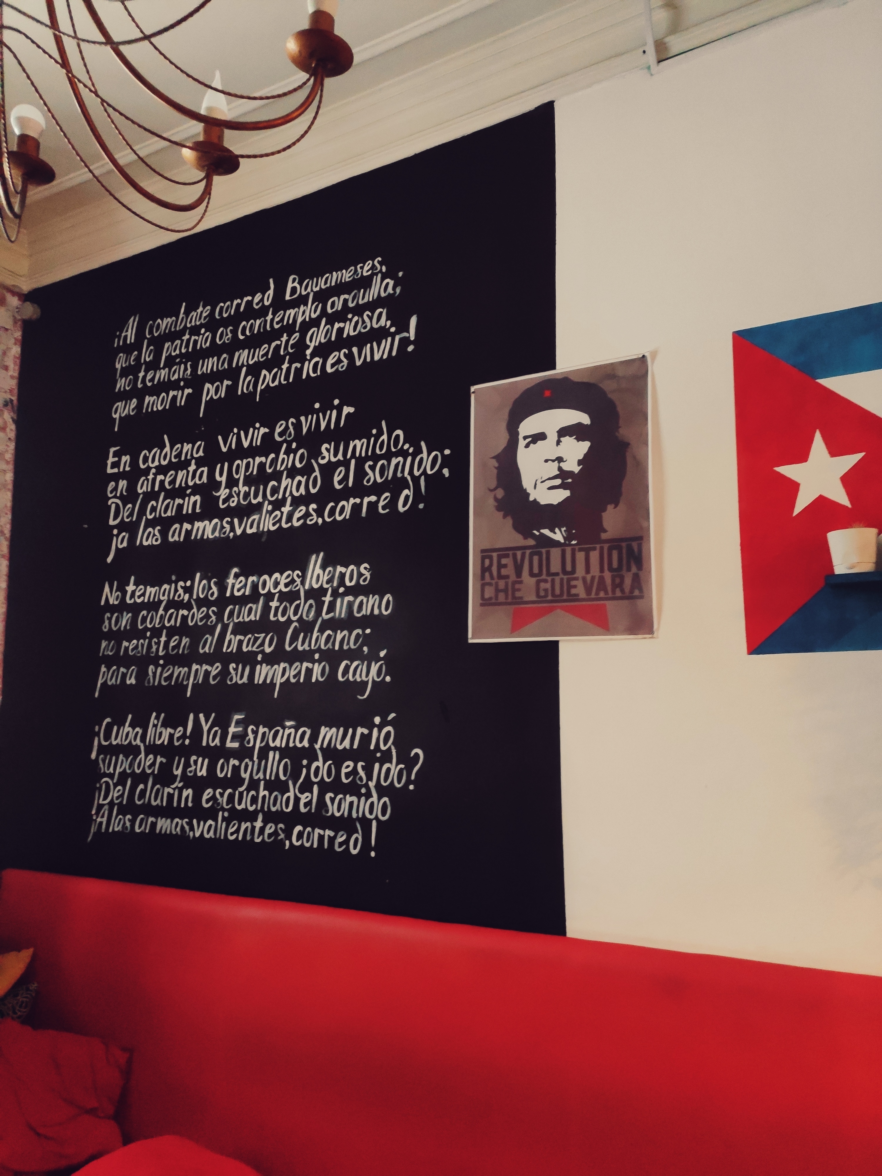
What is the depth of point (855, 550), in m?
1.46
